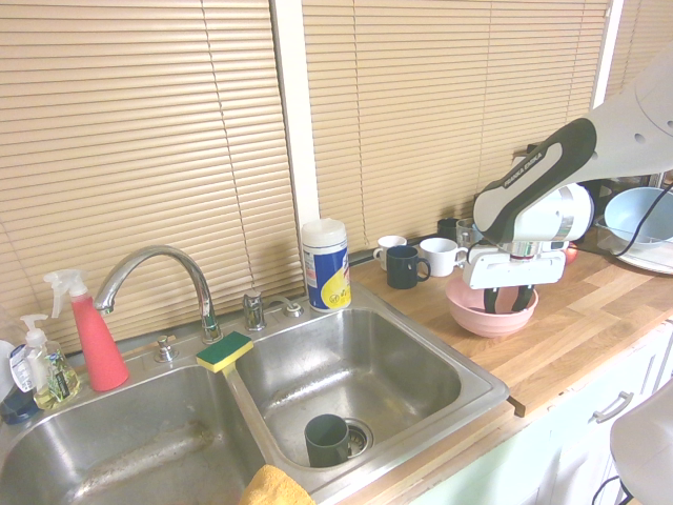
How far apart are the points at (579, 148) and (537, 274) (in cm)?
37.8
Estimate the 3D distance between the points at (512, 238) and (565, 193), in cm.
10.4
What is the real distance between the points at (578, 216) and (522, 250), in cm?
13.8
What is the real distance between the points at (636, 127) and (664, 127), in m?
0.02
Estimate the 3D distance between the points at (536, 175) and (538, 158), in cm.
2.2
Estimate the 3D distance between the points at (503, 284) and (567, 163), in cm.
35.1
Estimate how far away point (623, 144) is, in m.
0.46
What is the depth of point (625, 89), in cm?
47.2
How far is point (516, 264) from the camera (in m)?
0.80
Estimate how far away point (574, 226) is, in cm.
64.5
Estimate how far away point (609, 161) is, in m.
0.48
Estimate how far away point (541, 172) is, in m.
0.55
